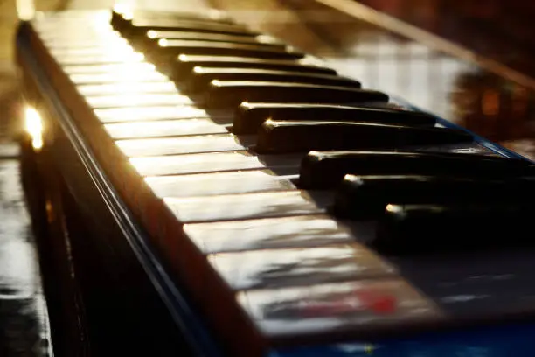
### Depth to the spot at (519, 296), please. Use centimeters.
40.5 centimeters.

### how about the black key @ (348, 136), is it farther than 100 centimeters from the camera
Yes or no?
No.

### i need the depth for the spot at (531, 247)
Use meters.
0.434 meters.

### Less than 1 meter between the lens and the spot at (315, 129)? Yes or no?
Yes.

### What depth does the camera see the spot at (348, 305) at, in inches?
15.6 inches.

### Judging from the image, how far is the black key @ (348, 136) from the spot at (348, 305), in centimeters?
15.0 centimeters.

